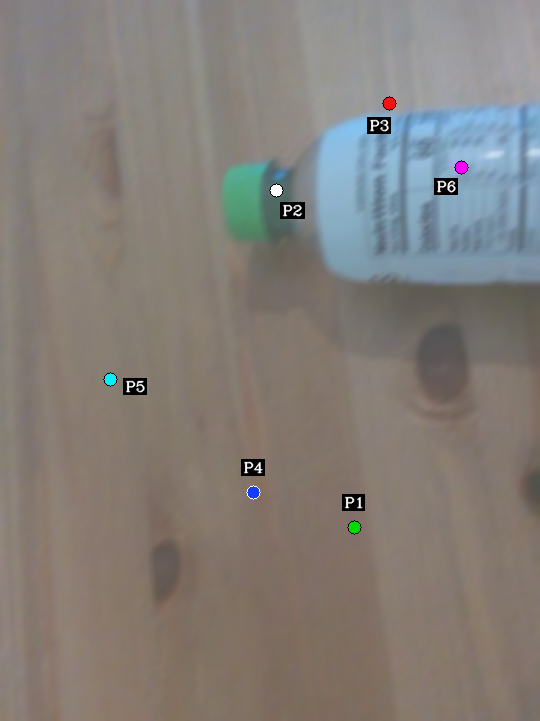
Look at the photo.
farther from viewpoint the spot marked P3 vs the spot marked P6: The spot marked P3
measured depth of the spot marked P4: 29.1 cm
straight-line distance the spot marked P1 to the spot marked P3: 17.9 cm
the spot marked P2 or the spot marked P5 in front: The spot marked P2
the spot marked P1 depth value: 27.7 cm
